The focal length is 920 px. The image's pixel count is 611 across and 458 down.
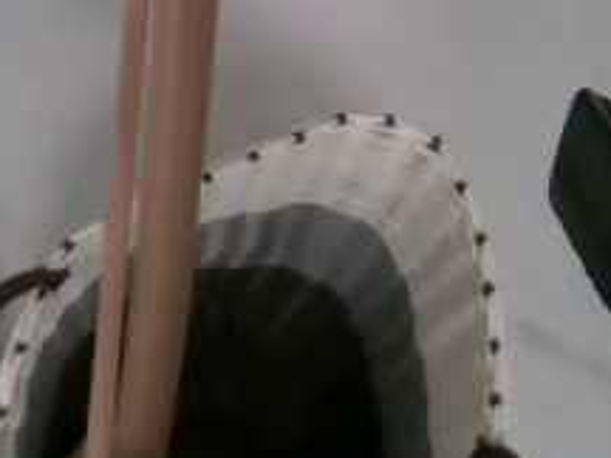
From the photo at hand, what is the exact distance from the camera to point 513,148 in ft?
3.672

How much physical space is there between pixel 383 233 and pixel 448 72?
1.425 ft

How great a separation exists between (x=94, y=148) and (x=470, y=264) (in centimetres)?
54.6

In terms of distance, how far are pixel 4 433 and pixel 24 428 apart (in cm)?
4.8

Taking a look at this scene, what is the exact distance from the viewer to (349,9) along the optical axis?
111.3cm

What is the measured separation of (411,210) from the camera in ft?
2.246

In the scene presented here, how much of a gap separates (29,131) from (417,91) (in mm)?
458

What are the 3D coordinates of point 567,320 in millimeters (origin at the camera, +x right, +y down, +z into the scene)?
(284, 99, 1095)

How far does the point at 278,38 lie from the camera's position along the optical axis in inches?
42.99

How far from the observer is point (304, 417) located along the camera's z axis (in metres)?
0.975

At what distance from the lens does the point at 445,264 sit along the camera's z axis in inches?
25.90

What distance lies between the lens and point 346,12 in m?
1.113

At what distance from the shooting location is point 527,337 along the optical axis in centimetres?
108.3

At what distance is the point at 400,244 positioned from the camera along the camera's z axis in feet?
2.368

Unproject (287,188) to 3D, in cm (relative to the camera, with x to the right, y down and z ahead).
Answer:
(-1.7, -3.2, 69.0)

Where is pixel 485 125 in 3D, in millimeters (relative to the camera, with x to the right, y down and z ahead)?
(204, -124, 1115)
